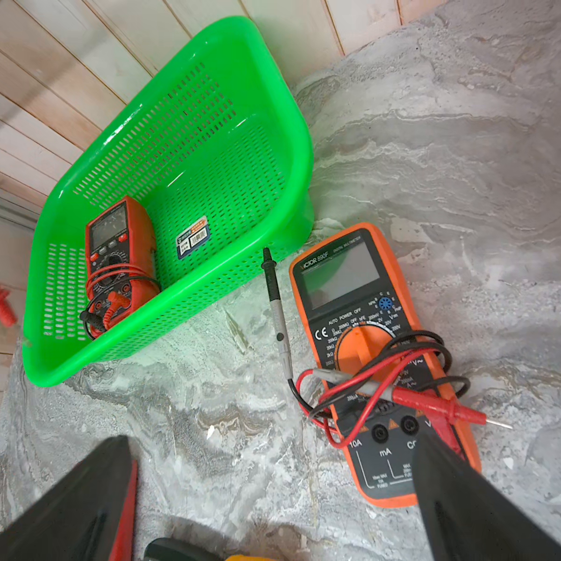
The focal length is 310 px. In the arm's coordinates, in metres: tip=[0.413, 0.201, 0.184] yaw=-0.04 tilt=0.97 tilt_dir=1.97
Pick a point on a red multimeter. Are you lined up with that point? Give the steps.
Red multimeter: pixel (121, 285)
Where the gripper would land if it went straight down: (384, 433)
Offset right in the image ~ -0.265 m
Offset up in the image ~ 0.134 m
Image right, in the arm's axes = (cos(yaw), sin(yaw)) = (cos(-0.04), sin(-0.04)) = (0.999, -0.040)
Image up, in the arm's axes = (-sin(yaw), cos(yaw)) = (0.040, 0.999)
Move = offset right * image right + offset up * image up = -0.265 * (0.999, -0.040) + 0.134 * (0.040, 0.999) = (-0.259, 0.144) m
New position = tip + move = (0.413, 0.201) + (-0.259, 0.144) = (0.154, 0.345) m
Length of the move = sqrt((-0.259)**2 + 0.144**2) = 0.296 m
Lined up (within 0.02 m)? 0.296 >= 0.02, so no
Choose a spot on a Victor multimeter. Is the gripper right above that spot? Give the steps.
Victor multimeter: pixel (349, 285)
Where the gripper would land if it went straight down: (384, 433)
Offset right in the image ~ -0.014 m
Offset up in the image ~ 0.095 m
Image right, in the arm's axes = (cos(yaw), sin(yaw)) = (cos(-0.04), sin(-0.04)) = (0.999, -0.040)
Image up, in the arm's axes = (-sin(yaw), cos(yaw)) = (0.040, 0.999)
Move = offset right * image right + offset up * image up = -0.014 * (0.999, -0.040) + 0.095 * (0.040, 0.999) = (-0.010, 0.095) m
New position = tip + move = (0.413, 0.201) + (-0.010, 0.095) = (0.403, 0.296) m
Length of the move = sqrt((-0.010)**2 + 0.095**2) = 0.096 m
Lined up (within 0.02 m)? 0.096 >= 0.02, so no
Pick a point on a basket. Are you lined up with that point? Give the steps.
Basket: pixel (205, 148)
Where the gripper would land if it went straight down: (384, 433)
Offset right in the image ~ -0.193 m
Offset up in the image ~ 0.311 m
Image right, in the arm's axes = (cos(yaw), sin(yaw)) = (cos(-0.04), sin(-0.04)) = (0.999, -0.040)
Image up, in the arm's axes = (-sin(yaw), cos(yaw)) = (0.040, 0.999)
Move = offset right * image right + offset up * image up = -0.193 * (0.999, -0.040) + 0.311 * (0.040, 0.999) = (-0.180, 0.318) m
New position = tip + move = (0.413, 0.201) + (-0.180, 0.318) = (0.233, 0.519) m
Length of the move = sqrt((-0.180)**2 + 0.318**2) = 0.365 m
Lined up (within 0.02 m)? 0.365 >= 0.02, so no
